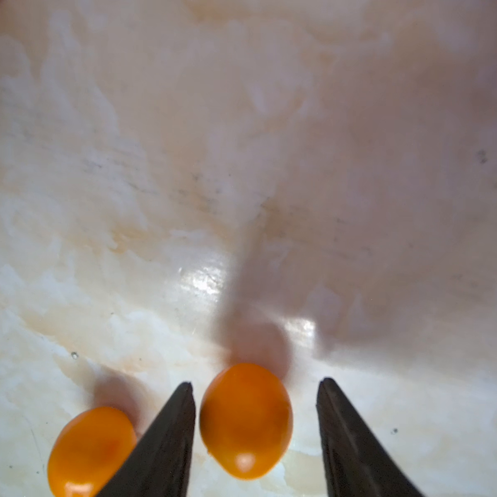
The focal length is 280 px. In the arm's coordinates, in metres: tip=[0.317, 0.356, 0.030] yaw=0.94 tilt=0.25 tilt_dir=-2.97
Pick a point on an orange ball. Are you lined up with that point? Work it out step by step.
Orange ball: pixel (246, 406)
Spot straight below the gripper: (253, 396)
Gap right in the image ~ -0.001 m
Gap up in the image ~ 0.002 m
Image right, in the arm's axes = (cos(yaw), sin(yaw)) = (cos(0.94), sin(0.94)) = (0.590, 0.808)
Image up, in the arm's axes = (-sin(yaw), cos(yaw)) = (-0.808, 0.590)
Move = gap right * image right + gap up * image up = -0.001 * (0.590, 0.808) + 0.002 * (-0.808, 0.590) = (-0.002, 0.000) m
Goal = tip + move = (0.317, 0.356) + (-0.002, 0.000) = (0.315, 0.356) m
Distance to move = sqrt((-0.002)**2 + 0.000**2) = 0.002 m
Lined up (within 0.02 m)? 0.002 < 0.02, so yes
